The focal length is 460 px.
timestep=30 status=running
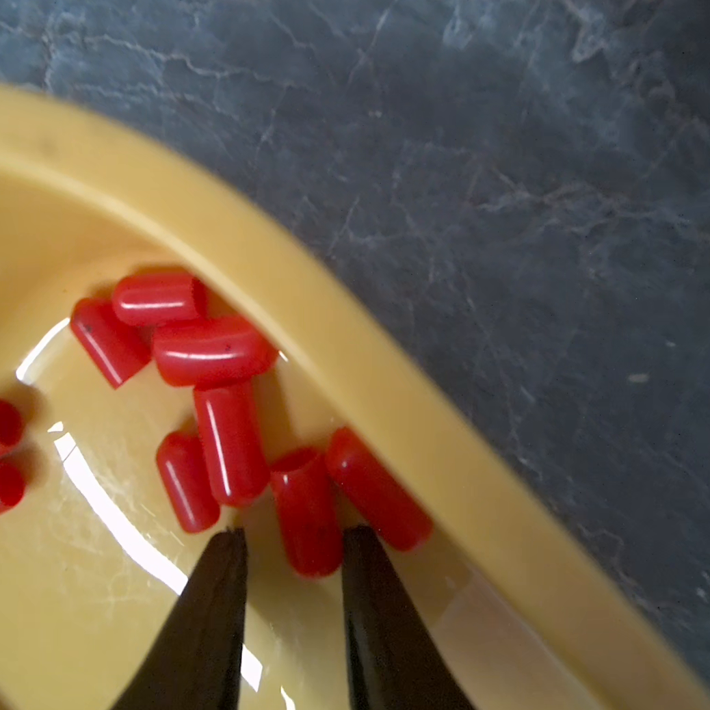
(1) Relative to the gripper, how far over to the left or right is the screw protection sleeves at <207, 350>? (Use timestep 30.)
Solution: left: 1.7 centimetres
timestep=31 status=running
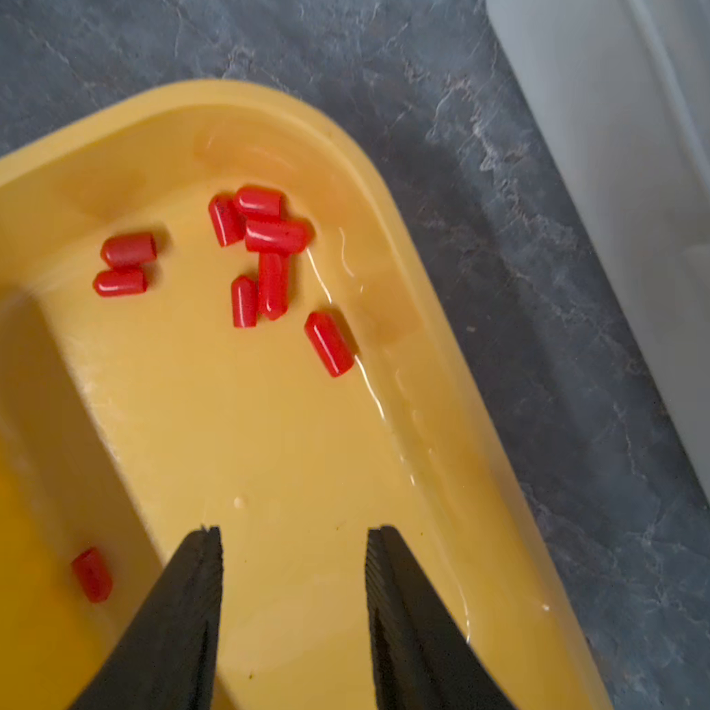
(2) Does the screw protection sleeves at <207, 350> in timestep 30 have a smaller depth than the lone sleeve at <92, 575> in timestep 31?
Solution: yes
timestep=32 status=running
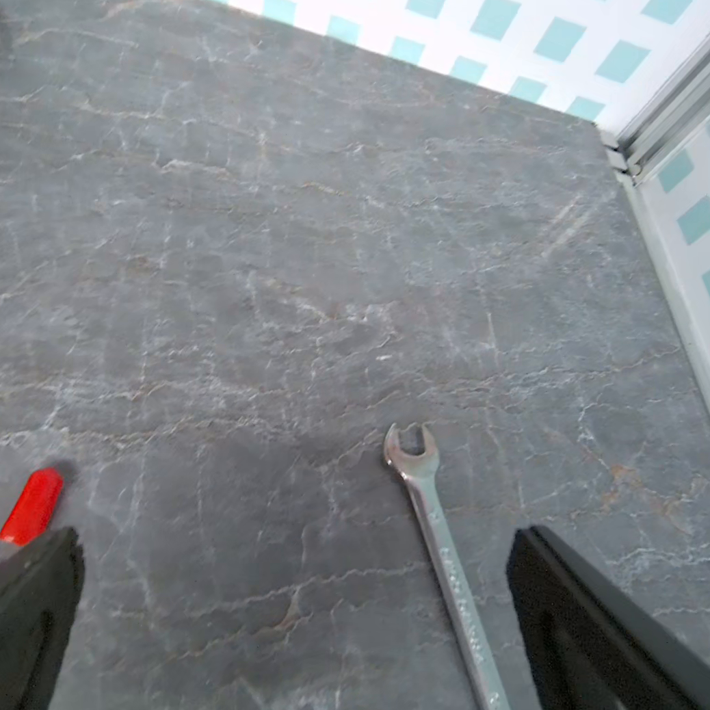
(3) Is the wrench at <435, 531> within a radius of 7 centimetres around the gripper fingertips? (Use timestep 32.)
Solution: no
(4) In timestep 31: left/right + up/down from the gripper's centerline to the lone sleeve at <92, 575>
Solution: left: 7.7 centimetres; down: 7.5 centimetres
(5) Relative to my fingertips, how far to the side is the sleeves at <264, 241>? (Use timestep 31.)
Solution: left: 1.2 centimetres
